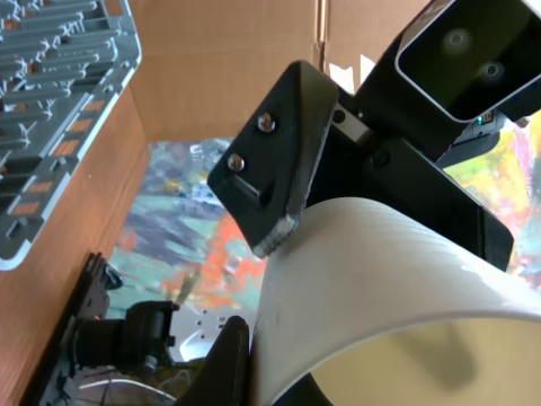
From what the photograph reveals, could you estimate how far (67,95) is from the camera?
18.03 inches

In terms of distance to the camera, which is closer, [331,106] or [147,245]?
[331,106]

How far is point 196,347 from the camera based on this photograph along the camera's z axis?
1.507 ft

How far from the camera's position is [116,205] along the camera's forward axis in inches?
28.05

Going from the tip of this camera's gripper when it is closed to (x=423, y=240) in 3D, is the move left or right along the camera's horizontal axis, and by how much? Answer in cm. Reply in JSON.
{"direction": "right", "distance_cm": 4.0}

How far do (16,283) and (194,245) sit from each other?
77.5cm

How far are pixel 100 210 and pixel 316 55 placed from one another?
57.4cm

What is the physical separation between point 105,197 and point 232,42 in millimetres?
429

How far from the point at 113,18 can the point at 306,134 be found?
617 mm

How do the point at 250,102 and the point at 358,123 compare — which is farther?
the point at 250,102

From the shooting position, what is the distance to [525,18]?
126mm

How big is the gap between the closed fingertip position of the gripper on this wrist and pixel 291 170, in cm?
4.8

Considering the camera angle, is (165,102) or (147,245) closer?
(165,102)

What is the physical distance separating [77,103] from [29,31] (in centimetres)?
10.1

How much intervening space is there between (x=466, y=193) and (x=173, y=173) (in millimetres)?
984

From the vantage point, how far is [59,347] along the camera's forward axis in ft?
1.522

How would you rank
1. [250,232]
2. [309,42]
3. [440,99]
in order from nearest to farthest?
[250,232]
[440,99]
[309,42]

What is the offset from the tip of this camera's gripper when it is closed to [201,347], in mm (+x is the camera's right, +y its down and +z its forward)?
(-83, 150, 365)

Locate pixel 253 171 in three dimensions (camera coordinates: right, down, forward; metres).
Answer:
(-0.007, -0.012, 0.138)

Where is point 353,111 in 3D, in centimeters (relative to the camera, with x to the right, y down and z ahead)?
(3.7, -4.1, 16.6)

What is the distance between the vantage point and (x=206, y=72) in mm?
834

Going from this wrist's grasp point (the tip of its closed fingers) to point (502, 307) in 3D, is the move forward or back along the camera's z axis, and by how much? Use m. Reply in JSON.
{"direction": "back", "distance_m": 0.037}

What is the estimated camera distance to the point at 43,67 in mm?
473

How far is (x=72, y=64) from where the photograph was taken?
489 mm

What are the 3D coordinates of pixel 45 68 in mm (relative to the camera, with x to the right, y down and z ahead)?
(-300, -180, 473)

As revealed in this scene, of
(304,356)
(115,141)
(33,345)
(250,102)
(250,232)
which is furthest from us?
(250,102)

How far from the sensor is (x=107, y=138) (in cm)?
69.4
